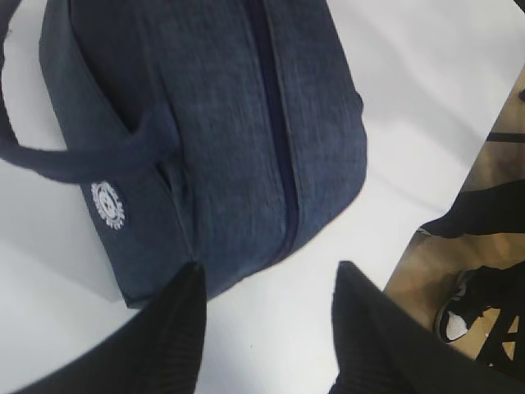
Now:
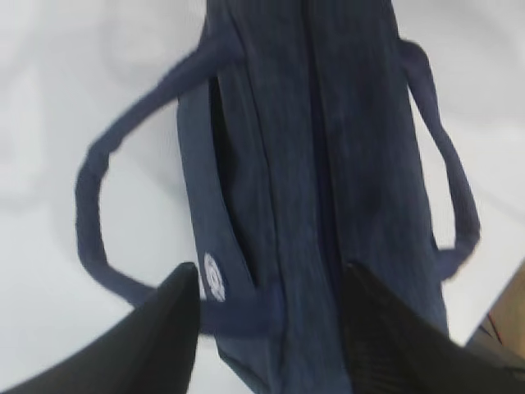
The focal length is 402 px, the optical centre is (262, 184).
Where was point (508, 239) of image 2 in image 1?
[402, 213]
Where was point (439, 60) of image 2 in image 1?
hidden
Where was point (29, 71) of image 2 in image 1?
out of view
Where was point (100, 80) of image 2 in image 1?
out of view
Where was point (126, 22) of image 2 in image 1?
out of view
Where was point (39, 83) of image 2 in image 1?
out of view
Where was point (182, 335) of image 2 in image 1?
on the gripper
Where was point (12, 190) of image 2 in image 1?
out of view
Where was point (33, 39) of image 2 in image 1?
out of view
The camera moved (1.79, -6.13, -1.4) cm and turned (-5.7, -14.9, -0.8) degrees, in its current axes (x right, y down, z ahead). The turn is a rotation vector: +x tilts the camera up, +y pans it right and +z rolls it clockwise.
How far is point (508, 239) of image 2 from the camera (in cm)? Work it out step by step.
Match in image 1: (402, 213)
Lens distortion: small
Without the rotation = (402, 213) rotated by (5.7, 14.9, 0.8) degrees = (533, 177)
Shift in y = 177 − 239 = -62 px
Pixels from centre = 177 − 184 = -7 px
Depth = (focal length × move down − pixels from centre × move ahead) / shift = (402 × (-6.13) − (-7) × (-1.4)) / (-62) = (-2464.26 − 9.8) / (-62) = -2474.06 / (-62) = 39.9 cm
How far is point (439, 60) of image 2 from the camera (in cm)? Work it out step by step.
Match in image 1: hidden, so can't triangulate
Depth ≈ 42.4 cm
